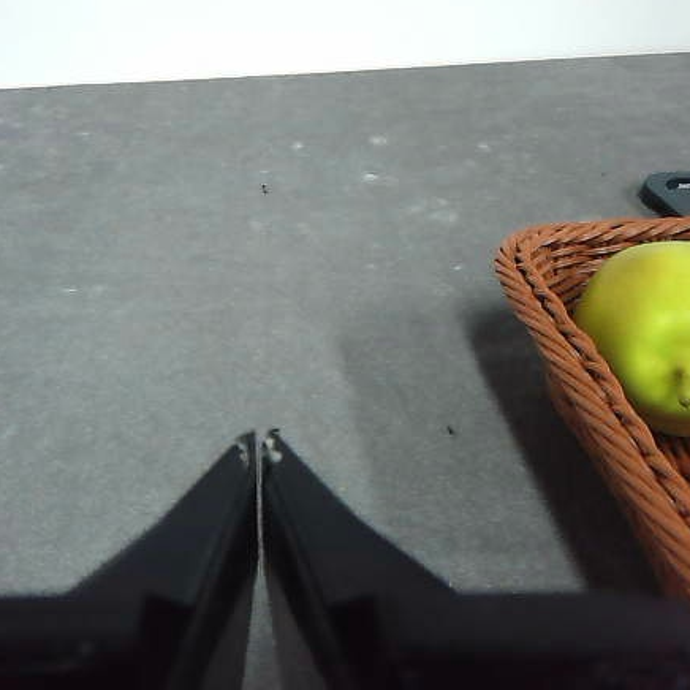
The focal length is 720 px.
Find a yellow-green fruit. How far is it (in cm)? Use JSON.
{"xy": [674, 334], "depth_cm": 23.4}
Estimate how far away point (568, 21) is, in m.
0.73
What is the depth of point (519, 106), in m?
0.63
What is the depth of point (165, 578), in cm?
8.2
